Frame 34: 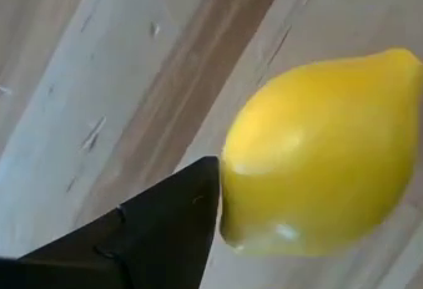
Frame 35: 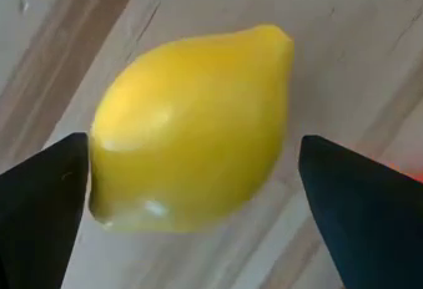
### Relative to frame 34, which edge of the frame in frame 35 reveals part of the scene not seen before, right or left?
Right

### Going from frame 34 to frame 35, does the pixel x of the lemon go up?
No

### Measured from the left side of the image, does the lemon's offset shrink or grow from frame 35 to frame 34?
Grow

